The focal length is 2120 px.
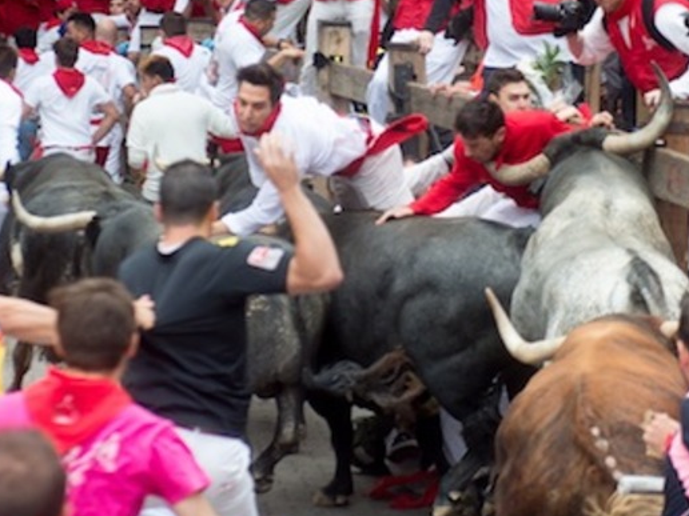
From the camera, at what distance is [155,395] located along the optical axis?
6720mm

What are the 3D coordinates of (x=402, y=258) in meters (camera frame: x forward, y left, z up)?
(9.82, -0.27, 0.00)

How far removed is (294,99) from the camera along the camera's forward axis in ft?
34.6

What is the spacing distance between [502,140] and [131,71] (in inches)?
375

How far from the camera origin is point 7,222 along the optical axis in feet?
43.9

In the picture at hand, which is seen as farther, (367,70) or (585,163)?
(367,70)

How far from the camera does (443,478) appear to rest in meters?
9.74

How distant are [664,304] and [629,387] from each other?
4.53 feet

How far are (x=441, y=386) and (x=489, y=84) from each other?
197cm

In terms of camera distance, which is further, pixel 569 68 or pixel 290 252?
pixel 569 68

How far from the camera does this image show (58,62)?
54.9ft

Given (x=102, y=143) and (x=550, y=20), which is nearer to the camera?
(x=550, y=20)

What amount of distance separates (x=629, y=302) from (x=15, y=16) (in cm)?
1876

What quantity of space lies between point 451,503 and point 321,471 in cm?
158

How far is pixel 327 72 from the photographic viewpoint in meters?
14.9

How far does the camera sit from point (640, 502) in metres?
6.31

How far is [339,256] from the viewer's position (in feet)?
33.2

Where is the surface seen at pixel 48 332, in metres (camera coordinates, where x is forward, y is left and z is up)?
(6.17, 0.86, -0.22)

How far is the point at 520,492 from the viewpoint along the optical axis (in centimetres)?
689

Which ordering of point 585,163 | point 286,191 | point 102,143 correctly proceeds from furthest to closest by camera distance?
point 102,143
point 585,163
point 286,191

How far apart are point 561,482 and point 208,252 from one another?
1329 millimetres

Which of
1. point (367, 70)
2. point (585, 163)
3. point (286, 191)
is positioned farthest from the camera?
point (367, 70)

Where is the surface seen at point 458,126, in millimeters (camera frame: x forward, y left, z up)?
(9721, -524, 607)
